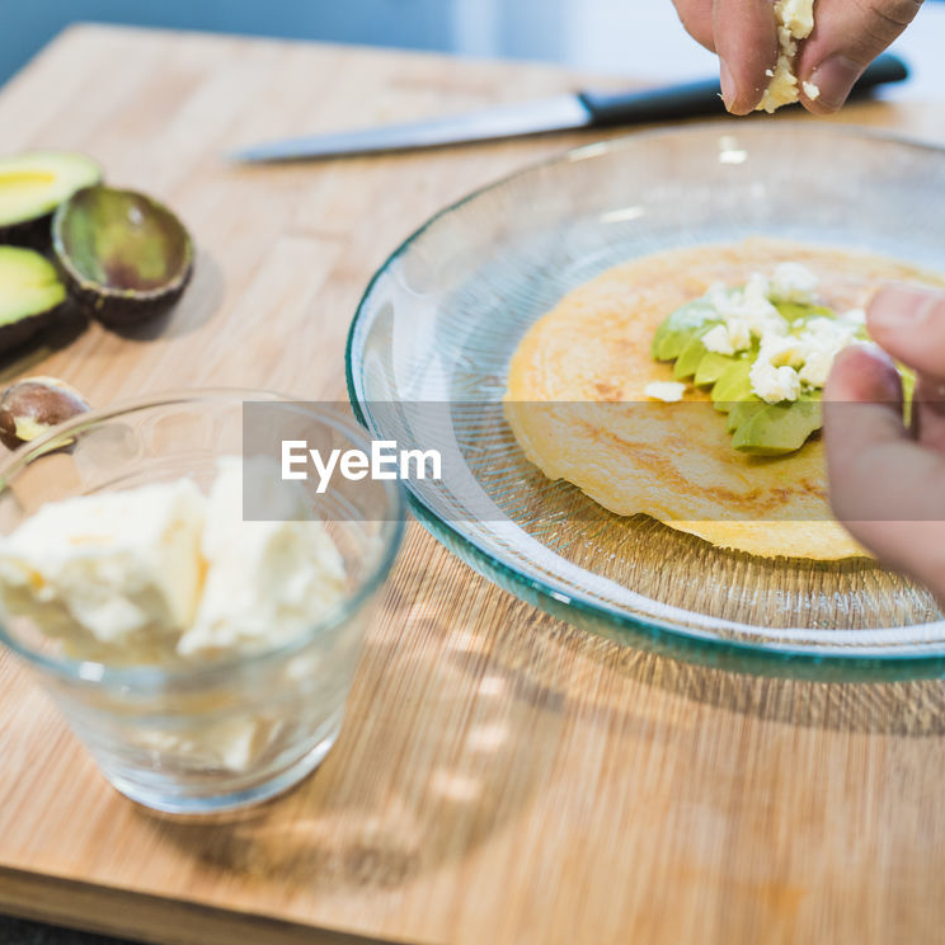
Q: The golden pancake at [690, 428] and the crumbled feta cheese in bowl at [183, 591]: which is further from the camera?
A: golden pancake
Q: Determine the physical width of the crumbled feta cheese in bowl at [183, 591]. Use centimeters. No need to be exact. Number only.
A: 10
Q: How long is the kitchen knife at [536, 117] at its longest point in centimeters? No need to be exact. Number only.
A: 26
